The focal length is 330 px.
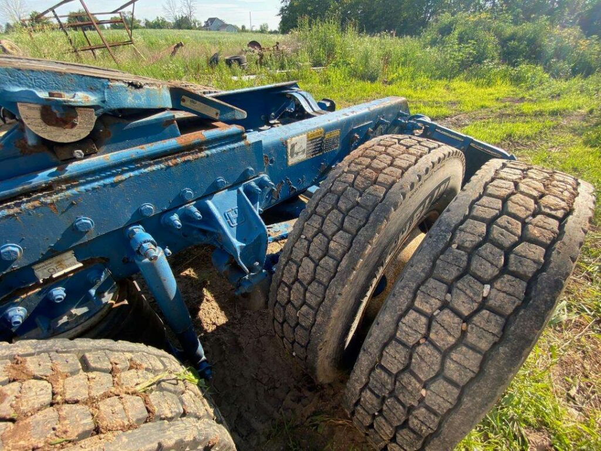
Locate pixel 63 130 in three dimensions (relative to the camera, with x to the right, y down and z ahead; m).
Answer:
(-1.02, -0.41, 1.41)

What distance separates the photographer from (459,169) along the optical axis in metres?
2.12

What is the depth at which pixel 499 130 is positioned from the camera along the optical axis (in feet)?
22.4

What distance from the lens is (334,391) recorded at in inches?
87.6

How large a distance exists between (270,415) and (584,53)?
1959 centimetres

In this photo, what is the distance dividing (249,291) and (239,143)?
97cm

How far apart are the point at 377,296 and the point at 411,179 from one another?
83 centimetres

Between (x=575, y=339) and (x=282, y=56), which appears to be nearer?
(x=575, y=339)

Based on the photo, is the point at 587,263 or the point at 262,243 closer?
the point at 262,243

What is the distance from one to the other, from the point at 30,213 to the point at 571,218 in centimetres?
229

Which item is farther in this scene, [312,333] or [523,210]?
[312,333]

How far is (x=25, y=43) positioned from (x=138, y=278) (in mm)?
12488

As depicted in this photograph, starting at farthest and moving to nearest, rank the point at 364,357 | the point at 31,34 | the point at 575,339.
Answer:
the point at 31,34
the point at 575,339
the point at 364,357

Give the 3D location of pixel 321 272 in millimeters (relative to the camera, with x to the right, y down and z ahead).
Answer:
(110, 242, 1694)

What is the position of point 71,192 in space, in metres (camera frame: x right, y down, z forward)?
(-1.01, -0.15, 1.46)

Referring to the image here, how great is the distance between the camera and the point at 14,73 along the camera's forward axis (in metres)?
1.26

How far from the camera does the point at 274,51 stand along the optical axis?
40.4ft

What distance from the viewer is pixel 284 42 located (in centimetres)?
1352

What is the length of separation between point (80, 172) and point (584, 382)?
339 cm

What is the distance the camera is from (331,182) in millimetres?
1883

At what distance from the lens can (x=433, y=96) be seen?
9.73m

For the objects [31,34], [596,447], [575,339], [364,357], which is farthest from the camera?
[31,34]

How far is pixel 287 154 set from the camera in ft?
7.81
